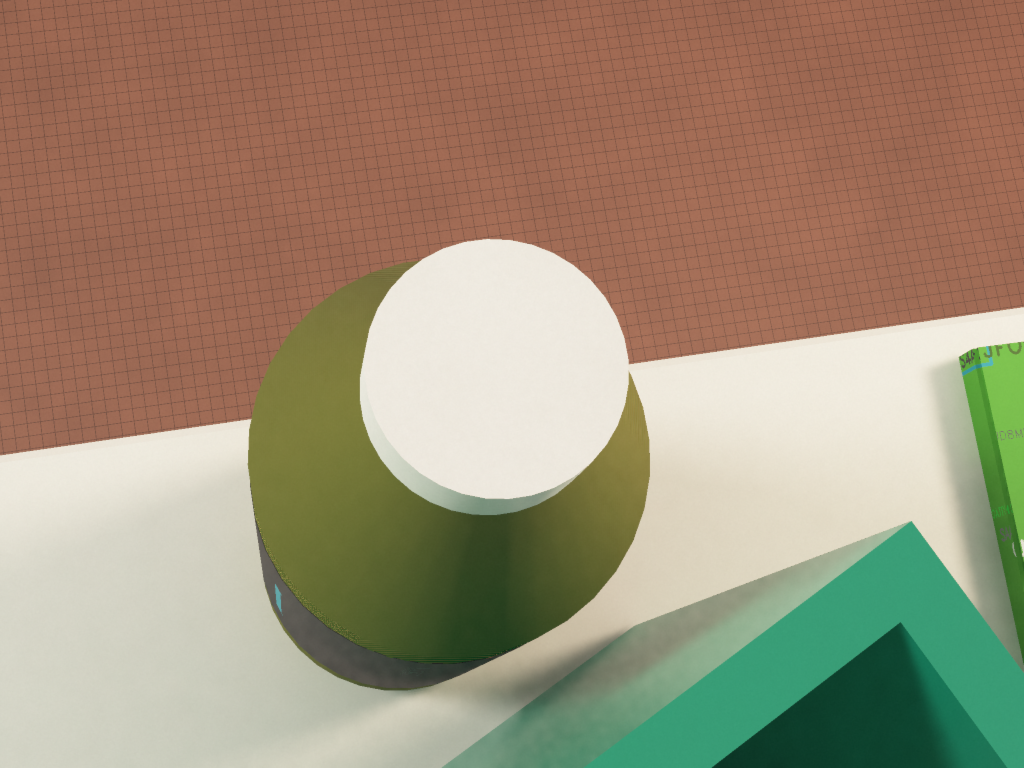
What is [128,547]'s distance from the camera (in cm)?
36.0

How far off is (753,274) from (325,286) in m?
0.291

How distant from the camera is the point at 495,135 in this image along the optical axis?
115.3 centimetres

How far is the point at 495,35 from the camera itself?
116.9 centimetres

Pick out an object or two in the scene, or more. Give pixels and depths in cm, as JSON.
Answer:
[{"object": "bottle", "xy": [462, 447], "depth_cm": 18.8}]

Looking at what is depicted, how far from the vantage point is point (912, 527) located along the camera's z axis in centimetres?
20.5

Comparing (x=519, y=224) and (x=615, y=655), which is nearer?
(x=615, y=655)

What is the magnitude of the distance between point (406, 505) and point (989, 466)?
21.3 centimetres

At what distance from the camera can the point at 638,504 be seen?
0.242 metres

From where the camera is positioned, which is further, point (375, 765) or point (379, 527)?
point (375, 765)

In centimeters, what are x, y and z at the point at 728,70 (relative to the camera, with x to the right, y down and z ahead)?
(15.2, -22.0, 118.6)

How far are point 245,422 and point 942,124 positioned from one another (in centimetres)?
92.5

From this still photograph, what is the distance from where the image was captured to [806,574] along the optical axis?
9.00 inches

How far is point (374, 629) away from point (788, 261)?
95.7 cm

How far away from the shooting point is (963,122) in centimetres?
120.0

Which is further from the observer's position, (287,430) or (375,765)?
(375,765)

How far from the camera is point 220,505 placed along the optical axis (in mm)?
364

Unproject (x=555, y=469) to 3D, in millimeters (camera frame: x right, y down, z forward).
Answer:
(5, 10, 188)
